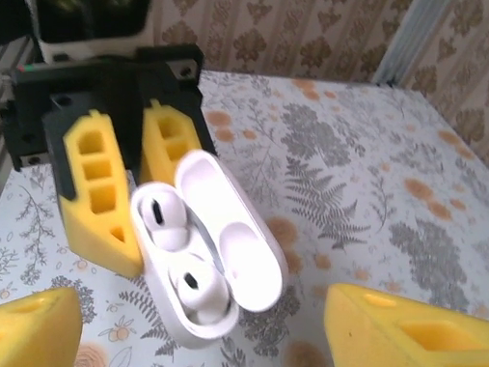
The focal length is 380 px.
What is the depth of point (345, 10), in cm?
72.3
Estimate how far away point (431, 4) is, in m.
0.707
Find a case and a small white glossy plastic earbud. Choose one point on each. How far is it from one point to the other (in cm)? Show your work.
Case: pixel (250, 252), depth ~ 12.3 cm
Small white glossy plastic earbud: pixel (203, 293), depth ~ 11.4 cm
Difference in the image plane ~ 1.8 cm
Depth difference = 12.3 - 11.4 = 0.9 cm
Total distance = sqrt(difference in the image plane**2 + depth difference**2) = sqrt(1.8**2 + 0.9**2) = 2.0 cm
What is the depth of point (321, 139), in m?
0.588
